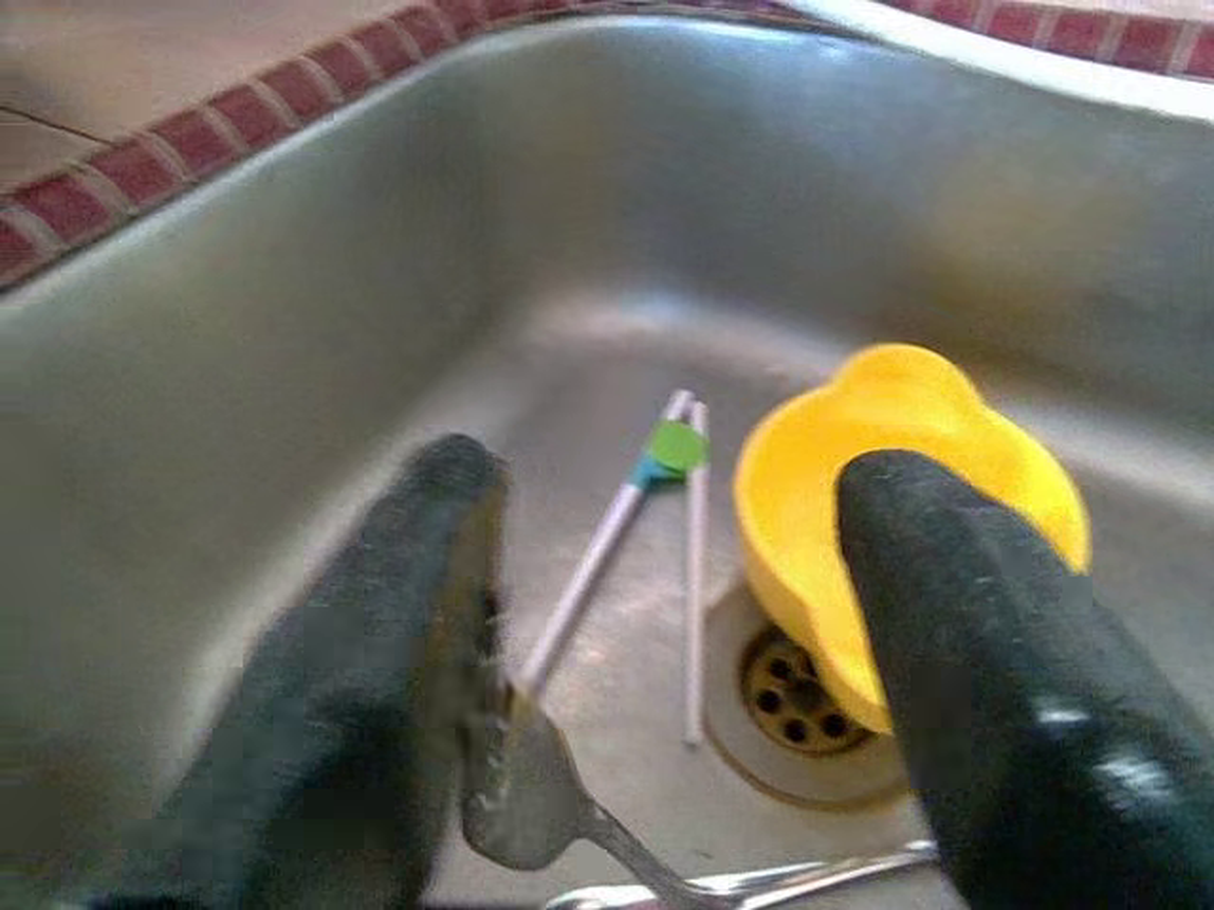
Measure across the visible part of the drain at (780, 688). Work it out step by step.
Real size ≈ 4.3 cm
Edges: (749, 648), (832, 754)
Size in the image = √((832 - 749)² + (754 - 648)²) = 135 px
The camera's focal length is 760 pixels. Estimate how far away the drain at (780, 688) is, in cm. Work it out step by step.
Distance from the camera = focal length × real size / size in the image = 760 × 4.3 / 135 = 24.2 cm
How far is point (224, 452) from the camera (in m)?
0.24
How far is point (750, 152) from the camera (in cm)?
29.0
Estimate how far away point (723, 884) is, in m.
0.22
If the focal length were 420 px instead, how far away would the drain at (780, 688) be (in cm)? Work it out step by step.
Distance from the camera = focal length × real size / size in the image = 420 × 4.3 / 135 = 13.4 cm
